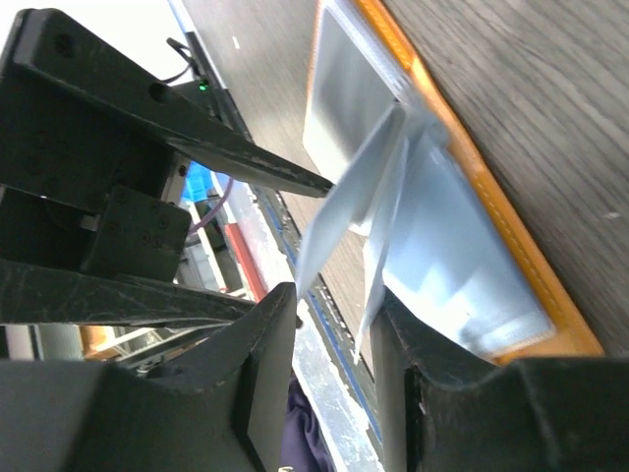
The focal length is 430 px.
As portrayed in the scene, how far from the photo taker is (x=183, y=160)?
0.216 meters

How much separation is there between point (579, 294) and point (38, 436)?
113 mm

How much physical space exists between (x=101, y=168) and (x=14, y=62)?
0.147 feet

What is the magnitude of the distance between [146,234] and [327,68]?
0.109 meters

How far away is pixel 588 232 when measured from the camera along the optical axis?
94 millimetres

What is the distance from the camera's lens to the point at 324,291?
379mm

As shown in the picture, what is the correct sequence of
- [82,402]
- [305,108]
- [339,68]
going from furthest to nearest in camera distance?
[305,108] > [339,68] > [82,402]

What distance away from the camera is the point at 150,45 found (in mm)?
768

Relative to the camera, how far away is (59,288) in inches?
5.94

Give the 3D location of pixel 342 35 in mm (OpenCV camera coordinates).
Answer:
(10, -70, 149)

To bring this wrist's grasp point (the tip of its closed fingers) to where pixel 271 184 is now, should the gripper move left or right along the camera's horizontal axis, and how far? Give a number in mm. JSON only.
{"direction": "left", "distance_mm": 25}

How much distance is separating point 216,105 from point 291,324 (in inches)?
16.78

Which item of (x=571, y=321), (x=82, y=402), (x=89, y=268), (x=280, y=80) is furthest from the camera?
(x=280, y=80)

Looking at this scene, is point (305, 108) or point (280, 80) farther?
point (280, 80)

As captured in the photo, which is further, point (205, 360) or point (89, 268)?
point (89, 268)

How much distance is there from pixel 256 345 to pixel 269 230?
437 mm

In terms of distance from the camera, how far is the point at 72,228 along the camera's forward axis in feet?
0.595

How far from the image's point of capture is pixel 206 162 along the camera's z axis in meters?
0.196

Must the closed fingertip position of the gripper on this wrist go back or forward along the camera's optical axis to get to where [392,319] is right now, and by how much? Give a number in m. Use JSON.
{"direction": "back", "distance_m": 0.045}

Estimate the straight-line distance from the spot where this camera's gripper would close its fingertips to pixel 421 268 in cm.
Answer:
3.5

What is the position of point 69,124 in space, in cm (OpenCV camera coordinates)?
(-9.1, -4.1, 16.3)

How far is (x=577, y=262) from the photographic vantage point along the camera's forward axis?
0.330 feet

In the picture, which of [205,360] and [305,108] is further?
[305,108]

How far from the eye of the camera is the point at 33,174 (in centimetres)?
15.7

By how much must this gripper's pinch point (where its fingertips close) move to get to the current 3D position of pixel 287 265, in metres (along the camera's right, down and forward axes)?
(-0.036, 0.013, 0.340)

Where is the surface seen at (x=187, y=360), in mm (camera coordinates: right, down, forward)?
(-24, 24, 82)
